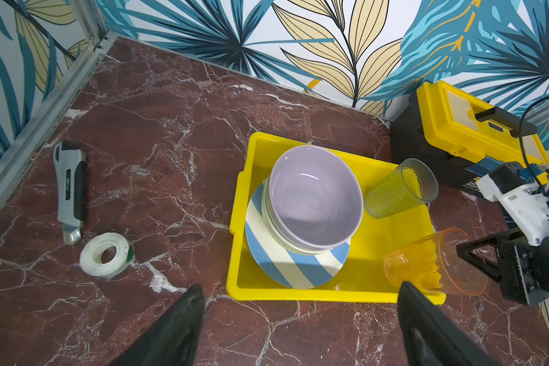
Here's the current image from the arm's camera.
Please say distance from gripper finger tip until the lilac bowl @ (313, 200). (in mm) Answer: 301 mm
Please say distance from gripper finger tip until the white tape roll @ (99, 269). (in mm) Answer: 352 mm
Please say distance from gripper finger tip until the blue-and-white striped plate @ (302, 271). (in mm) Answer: 310 mm
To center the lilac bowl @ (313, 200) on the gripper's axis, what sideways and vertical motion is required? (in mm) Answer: right: 25 mm; down: 142 mm
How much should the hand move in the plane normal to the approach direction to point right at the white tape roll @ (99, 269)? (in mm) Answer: left: 270 mm; down: 166 mm
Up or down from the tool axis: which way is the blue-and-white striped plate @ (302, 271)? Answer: down
